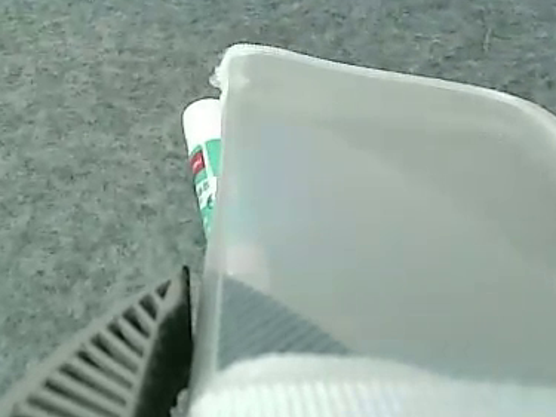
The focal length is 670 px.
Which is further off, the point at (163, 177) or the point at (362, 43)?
The point at (362, 43)
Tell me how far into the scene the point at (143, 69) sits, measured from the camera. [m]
0.324 m
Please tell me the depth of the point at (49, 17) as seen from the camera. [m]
0.351 m
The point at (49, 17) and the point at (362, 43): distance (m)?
0.167 m
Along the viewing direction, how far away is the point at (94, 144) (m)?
0.292 m
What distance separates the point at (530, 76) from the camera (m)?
0.319 m
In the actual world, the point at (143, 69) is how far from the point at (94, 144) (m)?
0.053 m
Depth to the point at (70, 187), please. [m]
0.278 m
